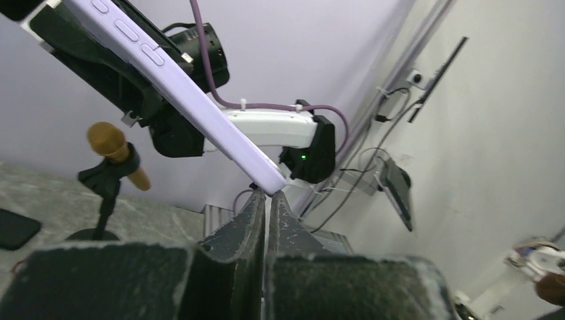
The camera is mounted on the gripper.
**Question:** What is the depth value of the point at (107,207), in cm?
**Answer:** ~51.5 cm

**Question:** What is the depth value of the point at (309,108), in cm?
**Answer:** ~49.8 cm

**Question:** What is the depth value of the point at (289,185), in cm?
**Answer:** ~52.2 cm

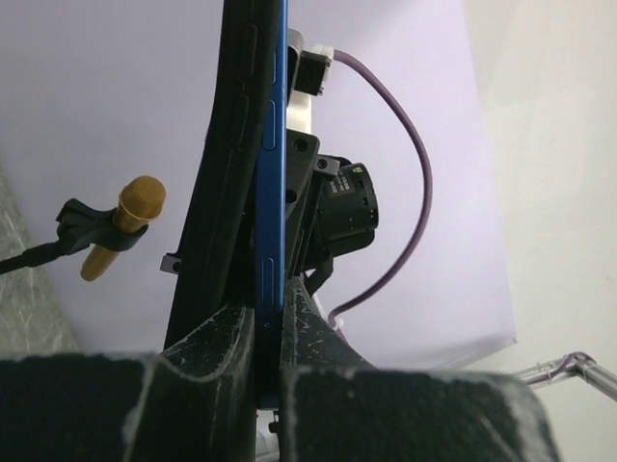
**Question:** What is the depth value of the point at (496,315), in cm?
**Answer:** ~95.3 cm

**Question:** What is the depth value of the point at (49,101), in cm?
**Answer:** ~70.9 cm

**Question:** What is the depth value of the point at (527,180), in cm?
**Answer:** ~90.8 cm

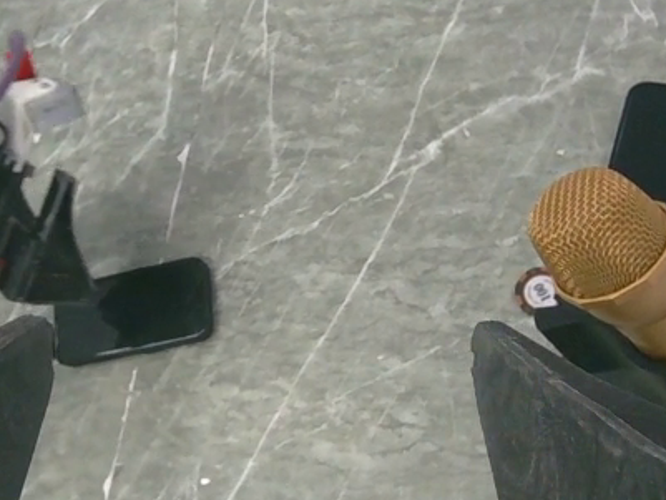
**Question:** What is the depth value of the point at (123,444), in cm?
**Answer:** ~60.0 cm

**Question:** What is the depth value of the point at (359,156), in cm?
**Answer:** ~63.3 cm

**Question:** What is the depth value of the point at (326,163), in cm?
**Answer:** ~63.9 cm

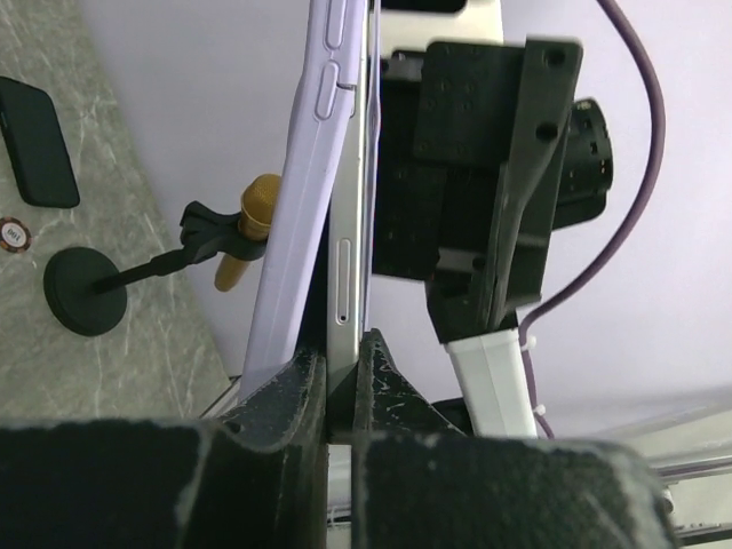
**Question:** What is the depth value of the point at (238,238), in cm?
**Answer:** ~51.5 cm

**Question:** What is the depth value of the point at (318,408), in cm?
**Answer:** ~8.7 cm

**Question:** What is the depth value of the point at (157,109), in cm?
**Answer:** ~79.1 cm

